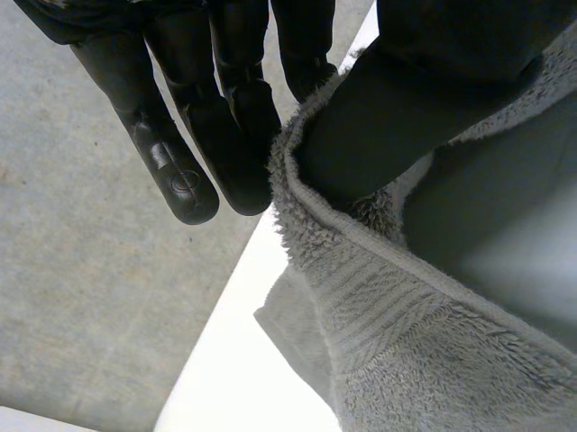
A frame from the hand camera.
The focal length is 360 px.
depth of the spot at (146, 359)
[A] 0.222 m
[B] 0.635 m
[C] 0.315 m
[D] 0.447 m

B

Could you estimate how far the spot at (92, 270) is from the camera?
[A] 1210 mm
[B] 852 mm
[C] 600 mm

C

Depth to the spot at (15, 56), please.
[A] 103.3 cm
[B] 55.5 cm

B

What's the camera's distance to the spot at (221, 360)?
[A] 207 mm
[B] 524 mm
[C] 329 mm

B

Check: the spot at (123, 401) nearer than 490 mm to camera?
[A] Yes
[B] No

B

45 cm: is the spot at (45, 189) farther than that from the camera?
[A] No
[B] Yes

B

